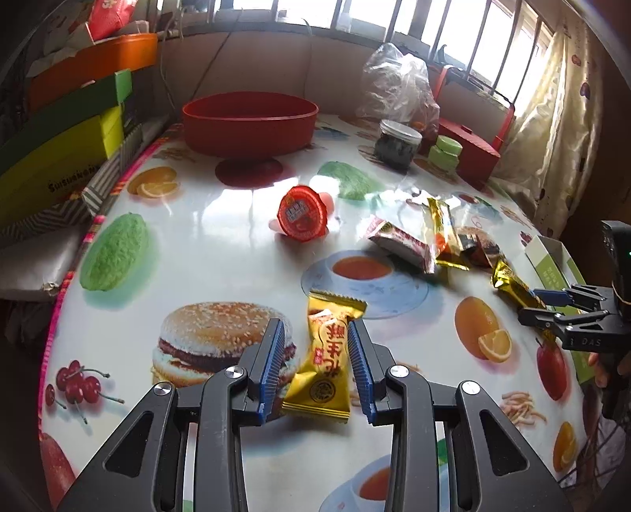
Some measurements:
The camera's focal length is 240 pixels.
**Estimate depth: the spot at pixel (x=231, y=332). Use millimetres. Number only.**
147

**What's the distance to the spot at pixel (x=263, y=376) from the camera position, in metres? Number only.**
0.08

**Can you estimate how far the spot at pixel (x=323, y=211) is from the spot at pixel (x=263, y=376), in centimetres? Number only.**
14

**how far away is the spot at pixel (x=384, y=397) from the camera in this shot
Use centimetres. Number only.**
7

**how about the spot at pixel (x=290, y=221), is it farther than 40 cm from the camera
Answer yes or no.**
no

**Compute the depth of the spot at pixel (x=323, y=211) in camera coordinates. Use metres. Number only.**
0.19

